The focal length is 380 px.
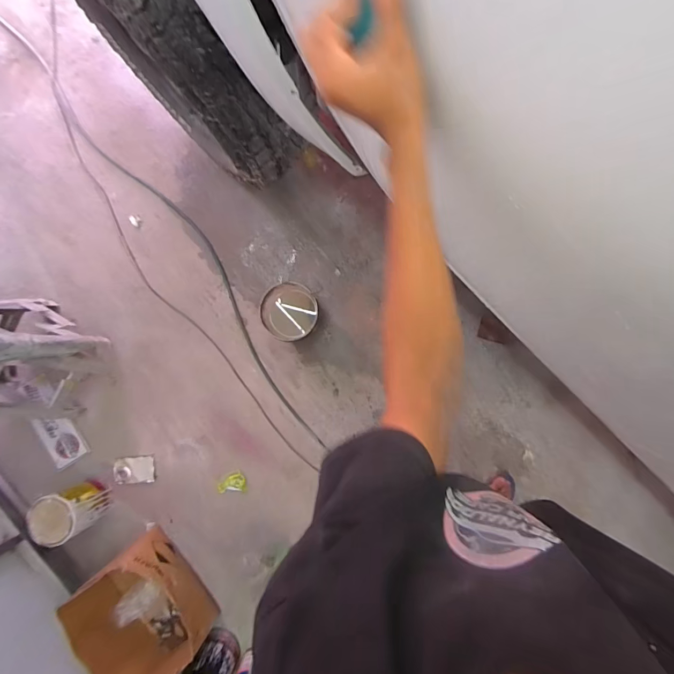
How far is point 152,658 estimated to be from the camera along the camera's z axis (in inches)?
55.82

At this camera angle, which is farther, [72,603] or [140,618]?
[140,618]

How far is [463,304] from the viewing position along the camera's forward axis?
55.49 inches

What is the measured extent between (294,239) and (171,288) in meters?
0.545

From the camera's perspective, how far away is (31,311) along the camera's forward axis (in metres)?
1.481

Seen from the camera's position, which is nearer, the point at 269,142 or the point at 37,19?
the point at 269,142

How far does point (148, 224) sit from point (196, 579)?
1.494 meters

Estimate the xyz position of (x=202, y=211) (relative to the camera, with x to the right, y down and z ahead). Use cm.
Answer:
(-55.9, -51.9, 156.3)

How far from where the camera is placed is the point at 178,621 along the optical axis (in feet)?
4.914

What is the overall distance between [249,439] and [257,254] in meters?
0.760

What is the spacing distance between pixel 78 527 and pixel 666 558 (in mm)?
2070

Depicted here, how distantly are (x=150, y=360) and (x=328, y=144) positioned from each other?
1.170 m

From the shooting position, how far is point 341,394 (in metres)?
1.523

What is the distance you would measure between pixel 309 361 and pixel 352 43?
1245mm

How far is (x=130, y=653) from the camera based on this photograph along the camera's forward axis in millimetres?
1396

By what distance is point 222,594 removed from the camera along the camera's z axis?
1.563 meters

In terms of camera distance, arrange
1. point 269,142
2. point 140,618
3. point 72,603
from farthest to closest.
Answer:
point 140,618
point 72,603
point 269,142

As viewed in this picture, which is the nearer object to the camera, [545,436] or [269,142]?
[269,142]

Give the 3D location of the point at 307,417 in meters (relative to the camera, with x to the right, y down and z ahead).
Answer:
(-0.115, 0.316, 1.485)

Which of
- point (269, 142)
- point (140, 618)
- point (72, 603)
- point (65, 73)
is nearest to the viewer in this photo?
point (269, 142)

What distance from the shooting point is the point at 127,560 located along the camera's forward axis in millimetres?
1348

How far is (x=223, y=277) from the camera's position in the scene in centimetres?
153.1

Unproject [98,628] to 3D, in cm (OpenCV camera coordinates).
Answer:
(-84.3, 103.0, 133.1)
